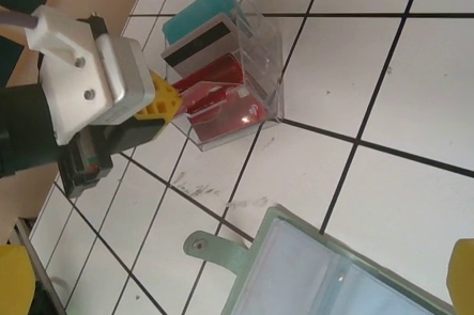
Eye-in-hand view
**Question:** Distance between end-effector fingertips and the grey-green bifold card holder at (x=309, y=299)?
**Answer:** Approximately 0.205m.

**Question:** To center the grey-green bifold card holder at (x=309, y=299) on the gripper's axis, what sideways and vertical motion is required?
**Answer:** Right 0.049m, down 0.159m.

